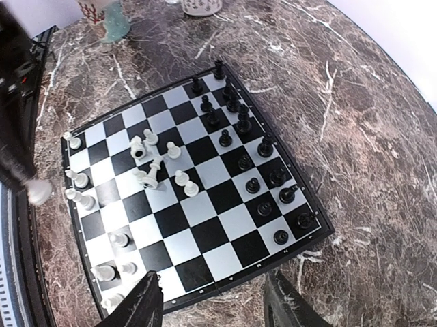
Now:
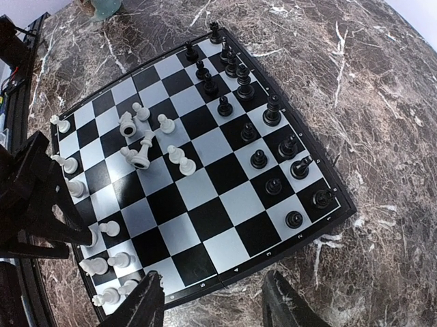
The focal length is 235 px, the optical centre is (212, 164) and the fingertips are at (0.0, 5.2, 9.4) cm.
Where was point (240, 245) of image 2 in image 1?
[234, 257]
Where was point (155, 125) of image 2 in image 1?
[162, 150]
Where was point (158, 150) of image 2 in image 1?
[165, 172]
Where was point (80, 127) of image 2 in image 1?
[91, 145]
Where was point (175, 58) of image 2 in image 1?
[182, 90]
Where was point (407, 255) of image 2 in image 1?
[381, 270]
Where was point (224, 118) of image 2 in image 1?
[224, 148]
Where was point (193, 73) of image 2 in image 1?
[198, 105]
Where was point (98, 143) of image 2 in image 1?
[109, 162]
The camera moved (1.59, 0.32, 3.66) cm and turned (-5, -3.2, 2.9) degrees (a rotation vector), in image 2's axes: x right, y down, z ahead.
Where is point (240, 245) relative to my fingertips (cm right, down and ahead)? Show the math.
Same point in image 1: (234, 257)
Lens distortion: too large to triangulate
Estimated depth ≈ 19.7 cm
Right of the camera ≈ 2.4 cm
Down from the camera ≈ 7.2 cm
From the fingertips = (right, down, depth) − fingertips = (2.4, 7.2, 19.7) − (0.0, 5.2, 9.4) = (2.4, 2.0, 10.3) cm
Between the fingers? no
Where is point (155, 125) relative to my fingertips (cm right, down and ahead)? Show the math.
Same point in image 1: (162, 150)
Lens distortion: too large to triangulate
Estimated depth ≈ 24.7 cm
Right of the camera ≈ -6.2 cm
Down from the camera ≈ -4.2 cm
From the fingertips = (right, down, depth) − fingertips = (-6.2, -4.2, 24.7) − (0.0, 5.2, 9.4) = (-6.2, -9.4, 15.3) cm
Between the fingers? no
